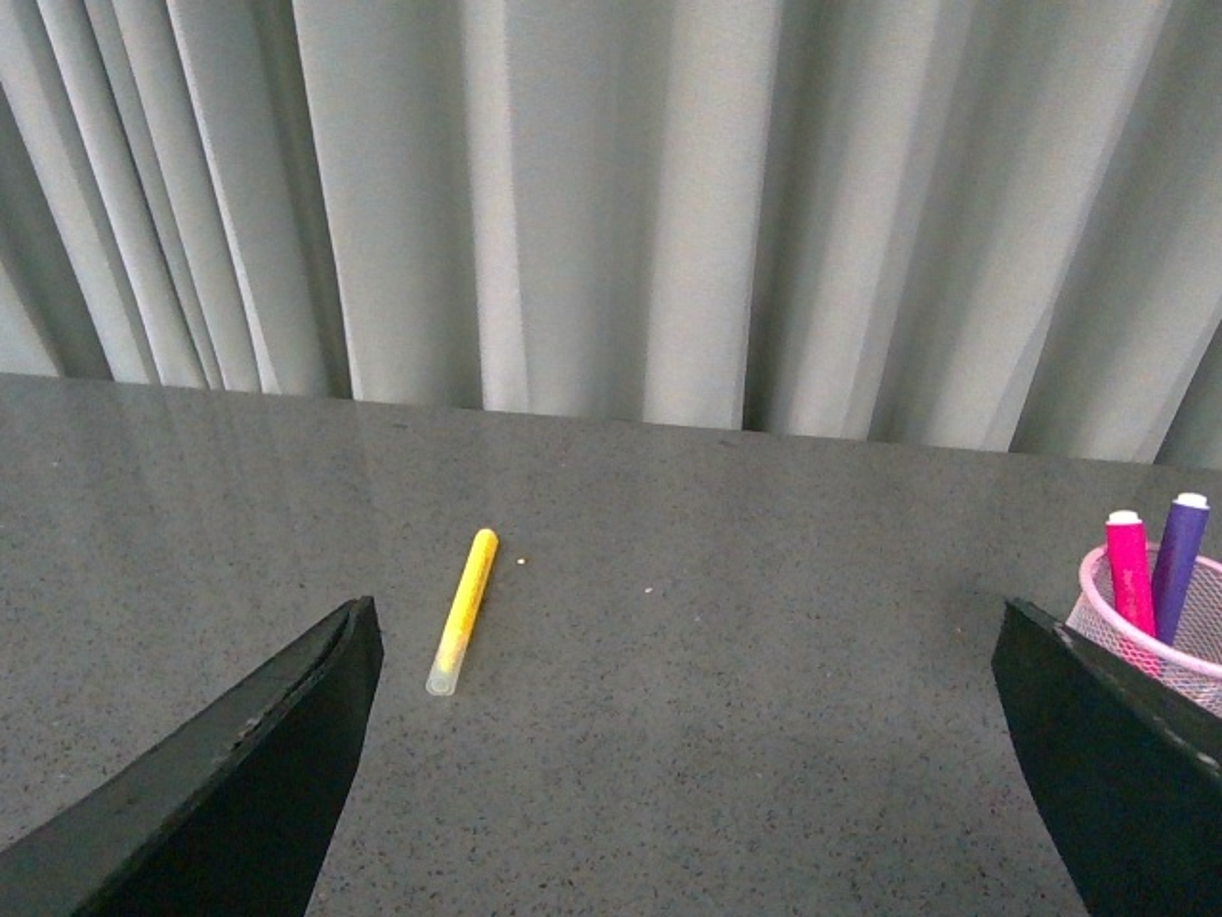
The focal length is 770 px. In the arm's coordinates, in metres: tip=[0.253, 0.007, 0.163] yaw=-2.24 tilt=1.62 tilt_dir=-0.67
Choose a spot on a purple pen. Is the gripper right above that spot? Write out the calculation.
Purple pen: pixel (1190, 511)
Going straight down, the gripper lands: below the picture
Error right in the picture ≈ 0.280 m
Error up in the picture ≈ 0.239 m
Picture right, in the arm's axes = (cos(yaw), sin(yaw)) = (cos(-2.24), sin(-2.24)) = (-0.620, -0.784)
Picture up, in the arm's axes = (-sin(yaw), cos(yaw)) = (0.784, -0.620)
Move = error right * picture right + error up * picture up = 0.280 * (-0.620, -0.784) + 0.239 * (0.784, -0.620) = (0.014, -0.368) m
Target = tip + move = (0.253, 0.007) + (0.014, -0.368) = (0.267, -0.361) m
Distance to move = sqrt(0.014^2 + (-0.368)^2) = 0.368 m
Lined up (within 0.02 m)? 0.368 >= 0.02, so no
